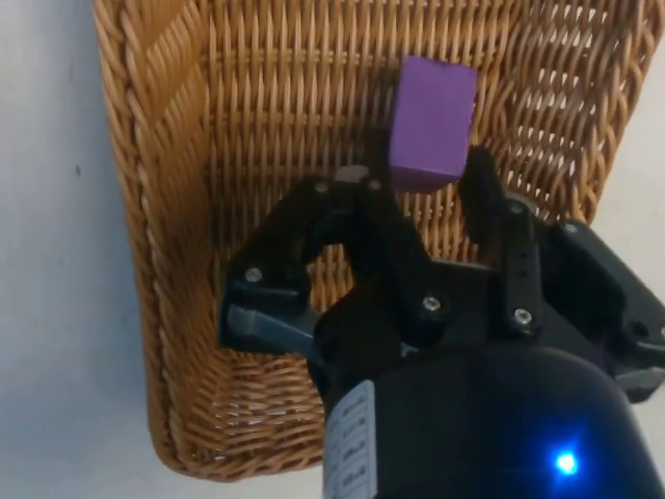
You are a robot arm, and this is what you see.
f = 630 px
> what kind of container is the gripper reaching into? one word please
basket
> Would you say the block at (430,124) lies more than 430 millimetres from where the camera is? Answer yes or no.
No.
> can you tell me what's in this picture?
a black robot gripper is reaching over a brown wicker basket with a purple block in it.
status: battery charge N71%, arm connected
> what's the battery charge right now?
the battery charge is N71%.
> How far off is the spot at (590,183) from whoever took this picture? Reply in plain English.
It's roughly 263 millimetres from the lens.
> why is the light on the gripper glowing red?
it's actually blue, not red
